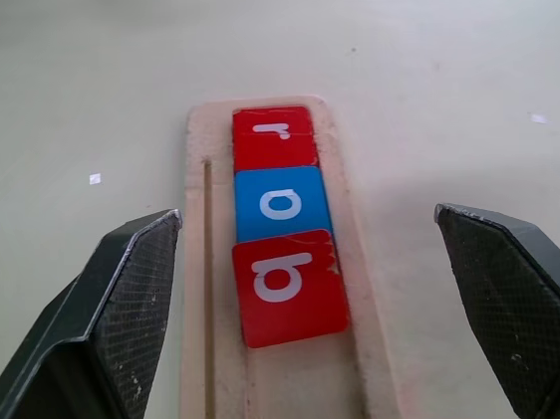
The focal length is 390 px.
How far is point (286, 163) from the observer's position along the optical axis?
0.14m

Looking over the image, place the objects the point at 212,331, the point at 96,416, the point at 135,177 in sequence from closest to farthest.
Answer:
the point at 96,416
the point at 212,331
the point at 135,177

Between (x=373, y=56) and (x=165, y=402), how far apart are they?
0.549 feet

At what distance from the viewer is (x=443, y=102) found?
17.0 cm

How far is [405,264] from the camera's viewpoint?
131 millimetres

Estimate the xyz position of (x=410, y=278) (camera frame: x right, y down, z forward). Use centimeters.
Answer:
(4.2, 2.2, 12.8)

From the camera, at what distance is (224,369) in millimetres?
111

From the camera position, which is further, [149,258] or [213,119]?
[213,119]

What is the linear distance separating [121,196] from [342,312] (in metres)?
0.09

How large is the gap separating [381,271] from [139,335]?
83 millimetres

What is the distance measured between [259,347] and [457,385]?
56mm

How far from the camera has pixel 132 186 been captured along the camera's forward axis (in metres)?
0.15

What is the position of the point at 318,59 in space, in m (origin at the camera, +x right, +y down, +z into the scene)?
(0.018, -0.072, 0.186)

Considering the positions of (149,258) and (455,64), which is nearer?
(149,258)

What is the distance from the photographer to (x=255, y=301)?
0.12 meters

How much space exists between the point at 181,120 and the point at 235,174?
0.145ft

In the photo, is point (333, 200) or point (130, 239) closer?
point (130, 239)

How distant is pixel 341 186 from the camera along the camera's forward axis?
14.4 cm

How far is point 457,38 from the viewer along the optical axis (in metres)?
0.19

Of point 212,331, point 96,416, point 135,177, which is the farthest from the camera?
point 135,177

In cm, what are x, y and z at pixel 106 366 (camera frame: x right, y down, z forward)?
(-2.6, 2.4, 5.9)

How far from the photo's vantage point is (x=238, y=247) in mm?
121
